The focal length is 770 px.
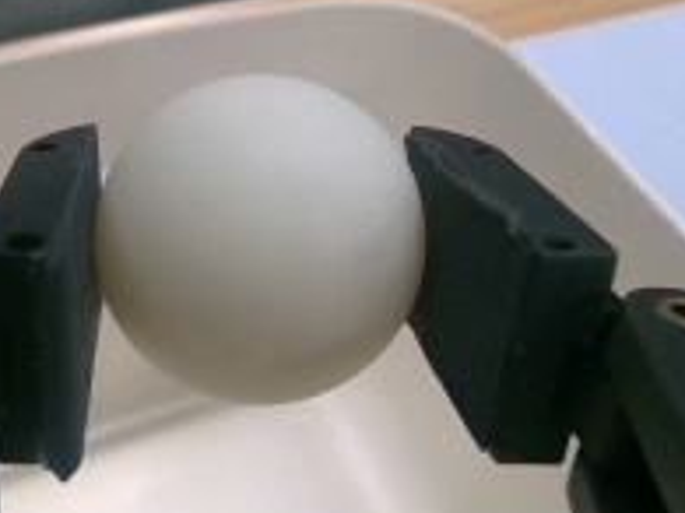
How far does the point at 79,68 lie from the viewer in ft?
0.503

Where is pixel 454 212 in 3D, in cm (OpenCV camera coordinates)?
(1.3, -0.5, 9.8)

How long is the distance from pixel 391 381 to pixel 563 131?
12.3 centimetres

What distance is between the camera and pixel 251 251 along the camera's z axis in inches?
3.66

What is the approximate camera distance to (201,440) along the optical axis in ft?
0.823

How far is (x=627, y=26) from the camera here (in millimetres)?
442

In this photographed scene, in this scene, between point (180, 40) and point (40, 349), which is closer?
point (40, 349)

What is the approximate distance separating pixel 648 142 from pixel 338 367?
12.84 inches

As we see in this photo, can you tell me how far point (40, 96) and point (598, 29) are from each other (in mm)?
355

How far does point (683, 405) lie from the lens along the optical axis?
0.221ft

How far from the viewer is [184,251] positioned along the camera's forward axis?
93 millimetres

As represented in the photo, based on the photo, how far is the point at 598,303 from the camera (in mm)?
85

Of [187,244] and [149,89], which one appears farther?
[149,89]

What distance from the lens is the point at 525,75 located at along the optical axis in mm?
165

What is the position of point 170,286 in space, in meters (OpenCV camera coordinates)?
(-0.022, 0.004, 0.093)

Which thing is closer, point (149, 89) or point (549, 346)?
point (549, 346)
